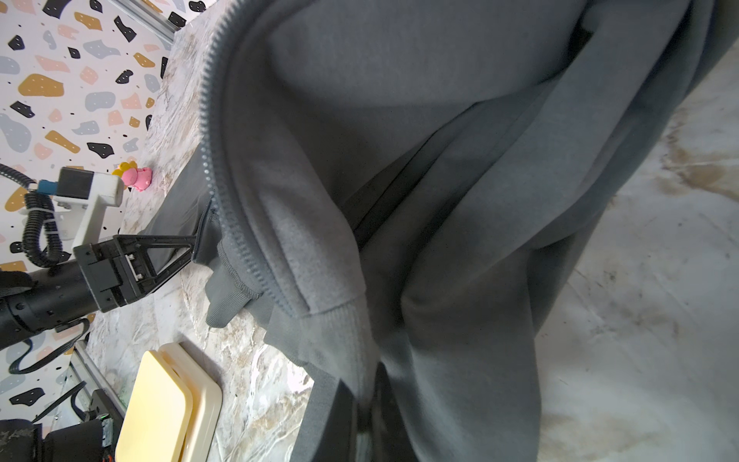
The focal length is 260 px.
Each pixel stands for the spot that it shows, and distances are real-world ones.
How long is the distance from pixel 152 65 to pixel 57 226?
58.6cm

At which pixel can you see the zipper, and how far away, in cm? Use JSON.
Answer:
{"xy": [208, 132], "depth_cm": 6.6}

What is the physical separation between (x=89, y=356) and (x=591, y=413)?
2.595 feet

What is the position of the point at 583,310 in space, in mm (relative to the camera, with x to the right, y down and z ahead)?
(118, 41, 139)

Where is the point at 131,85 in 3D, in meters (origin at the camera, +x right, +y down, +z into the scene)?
(-0.562, -0.324, 0.628)

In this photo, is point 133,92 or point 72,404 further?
point 133,92

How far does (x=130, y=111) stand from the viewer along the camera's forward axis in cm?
62.9

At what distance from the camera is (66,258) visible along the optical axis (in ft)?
0.884

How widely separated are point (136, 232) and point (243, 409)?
44.6 centimetres

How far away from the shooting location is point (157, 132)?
56.8 cm

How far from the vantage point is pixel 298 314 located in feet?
0.248

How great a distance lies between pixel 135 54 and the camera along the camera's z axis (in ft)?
2.060

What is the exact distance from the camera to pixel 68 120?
551 mm

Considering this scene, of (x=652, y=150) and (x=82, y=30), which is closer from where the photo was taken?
(x=652, y=150)

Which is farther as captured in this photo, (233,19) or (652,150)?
(652,150)

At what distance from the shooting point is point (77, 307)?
0.259m

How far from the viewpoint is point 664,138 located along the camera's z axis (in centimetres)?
13.5

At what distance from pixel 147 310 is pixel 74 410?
0.211 m
